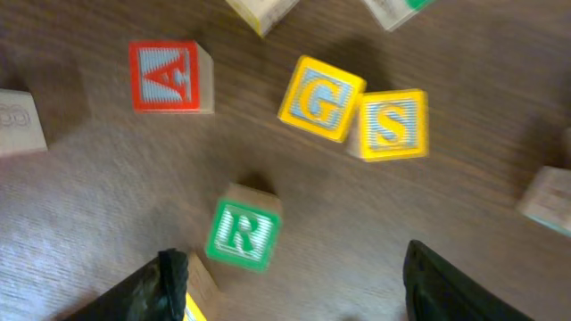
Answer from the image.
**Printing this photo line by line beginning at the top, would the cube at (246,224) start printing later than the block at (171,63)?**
yes

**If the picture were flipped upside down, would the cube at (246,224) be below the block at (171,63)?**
no

